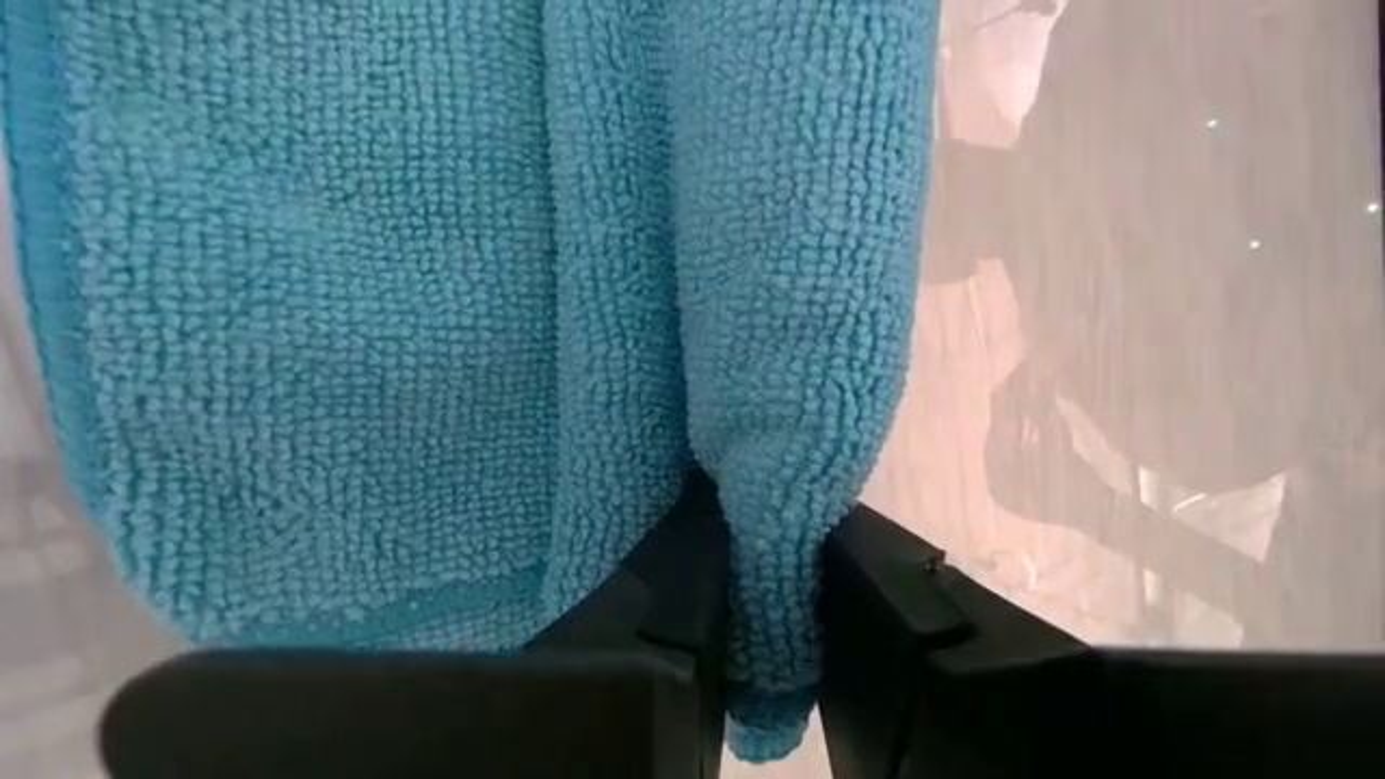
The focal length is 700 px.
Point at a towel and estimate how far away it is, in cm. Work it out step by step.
Location: (773, 568)
Edge pixels: (44, 380), (903, 380)
Apparent size = 903 - 44 = 859 px
Physical size ≈ 10.3 cm
Depth = focal length × physical size / apparent size = 700 × 10.3 / 859 = 8.4 cm
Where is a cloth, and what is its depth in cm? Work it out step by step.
Location: (771, 628)
Edge pixels: (44, 381), (903, 381)
Apparent size = 903 - 44 = 859 px
Physical size ≈ 10.3 cm
Depth = focal length × physical size / apparent size = 700 × 10.3 / 859 = 8.4 cm
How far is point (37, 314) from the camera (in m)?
0.08
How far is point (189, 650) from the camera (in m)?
0.10
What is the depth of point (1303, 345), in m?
0.25
